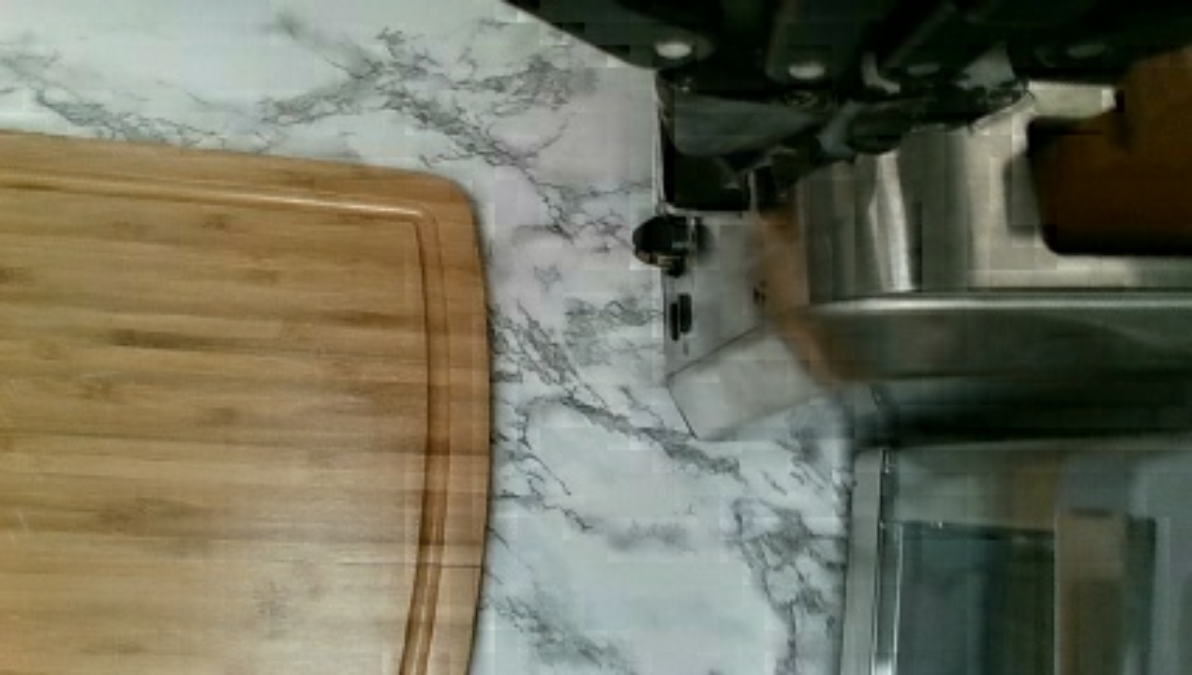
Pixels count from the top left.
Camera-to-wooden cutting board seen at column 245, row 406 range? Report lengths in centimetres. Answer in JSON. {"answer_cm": 35.3}
